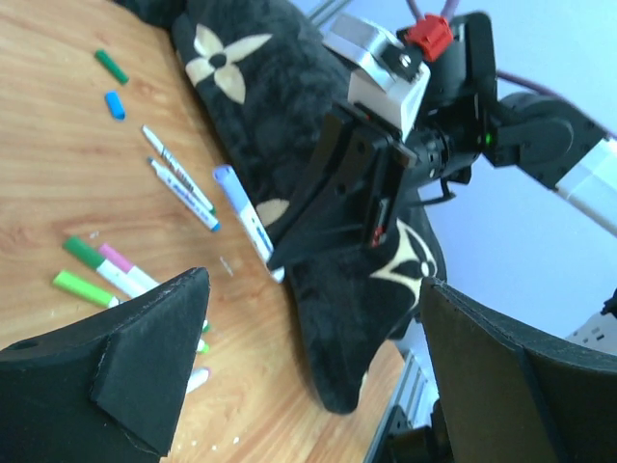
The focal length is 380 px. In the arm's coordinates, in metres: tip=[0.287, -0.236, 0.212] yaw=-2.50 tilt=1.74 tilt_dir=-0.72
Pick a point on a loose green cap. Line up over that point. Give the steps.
Loose green cap: pixel (111, 66)
Where the gripper would land: (50, 438)
Error right in the image ≈ -0.166 m (as if seen from straight overhead; perspective puts the point's pixel right of the landing spot)
Error up in the image ≈ 0.357 m
Image right, in the arm's axes = (cos(yaw), sin(yaw)) = (cos(-2.50), sin(-2.50)) = (-0.801, -0.598)
Image up, in the arm's axes = (-sin(yaw), cos(yaw)) = (0.598, -0.801)
Move = error right * image right + error up * image up = -0.166 * (-0.801, -0.598) + 0.357 * (0.598, -0.801) = (0.346, -0.187) m
Goal = tip + move = (0.287, -0.236) + (0.346, -0.187) = (0.633, -0.423) m
Length of the move = sqrt(0.346^2 + (-0.187)^2) = 0.393 m
Already lined up (within 0.02 m)? 0.393 >= 0.02, so no
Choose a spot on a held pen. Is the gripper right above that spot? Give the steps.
Held pen: pixel (241, 207)
Where the gripper would land: (50, 438)
Error right in the image ≈ -0.014 m (as if seen from straight overhead; perspective puts the point's pixel right of the landing spot)
Error up in the image ≈ 0.089 m
Image right, in the arm's axes = (cos(yaw), sin(yaw)) = (cos(-2.50), sin(-2.50)) = (-0.801, -0.598)
Image up, in the arm's axes = (-sin(yaw), cos(yaw)) = (0.598, -0.801)
Move = error right * image right + error up * image up = -0.014 * (-0.801, -0.598) + 0.089 * (0.598, -0.801) = (0.064, -0.063) m
Goal = tip + move = (0.287, -0.236) + (0.064, -0.063) = (0.351, -0.299) m
Length of the move = sqrt(0.064^2 + (-0.063)^2) = 0.090 m
Lined up (within 0.02 m)? 0.090 >= 0.02, so no
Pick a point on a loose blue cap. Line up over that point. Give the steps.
Loose blue cap: pixel (115, 104)
Where the gripper would land: (50, 438)
Error right in the image ≈ -0.130 m (as if seen from straight overhead; perspective puts the point's pixel right of the landing spot)
Error up in the image ≈ 0.303 m
Image right, in the arm's axes = (cos(yaw), sin(yaw)) = (cos(-2.50), sin(-2.50)) = (-0.801, -0.598)
Image up, in the arm's axes = (-sin(yaw), cos(yaw)) = (0.598, -0.801)
Move = error right * image right + error up * image up = -0.130 * (-0.801, -0.598) + 0.303 * (0.598, -0.801) = (0.285, -0.165) m
Goal = tip + move = (0.287, -0.236) + (0.285, -0.165) = (0.572, -0.401) m
Length of the move = sqrt(0.285^2 + (-0.165)^2) = 0.329 m
Already lined up (within 0.02 m)? 0.329 >= 0.02, so no
